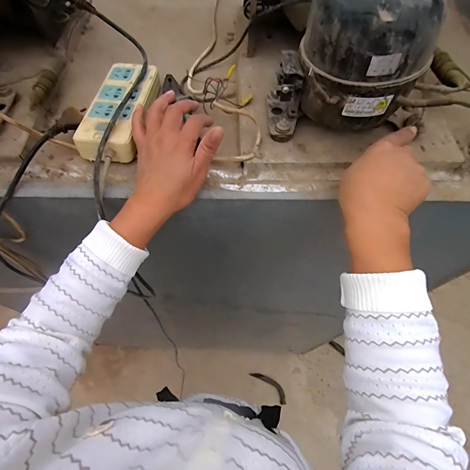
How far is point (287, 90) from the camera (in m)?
0.367
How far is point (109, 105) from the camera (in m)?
0.413
